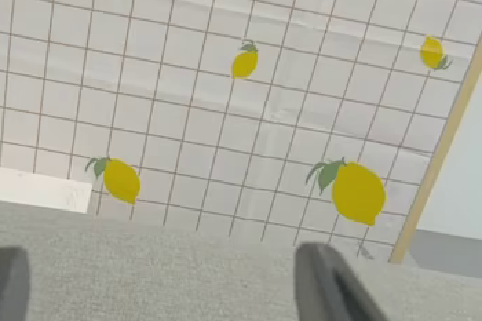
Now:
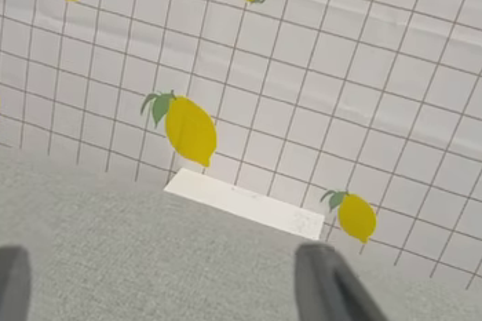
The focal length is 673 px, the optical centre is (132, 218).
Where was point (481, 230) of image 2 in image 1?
[232, 176]
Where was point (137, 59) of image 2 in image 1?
out of view
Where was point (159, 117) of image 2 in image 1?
out of view
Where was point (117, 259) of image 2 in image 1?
out of view
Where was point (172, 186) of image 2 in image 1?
out of view
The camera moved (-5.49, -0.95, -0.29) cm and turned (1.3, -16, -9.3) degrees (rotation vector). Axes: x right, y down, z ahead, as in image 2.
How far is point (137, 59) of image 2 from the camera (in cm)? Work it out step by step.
Match in image 1: out of view, so can't triangulate
Depth by eye: about 94.7 cm
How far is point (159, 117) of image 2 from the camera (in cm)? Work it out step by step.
Match in image 1: out of view, so can't triangulate
Depth by eye: about 97.3 cm
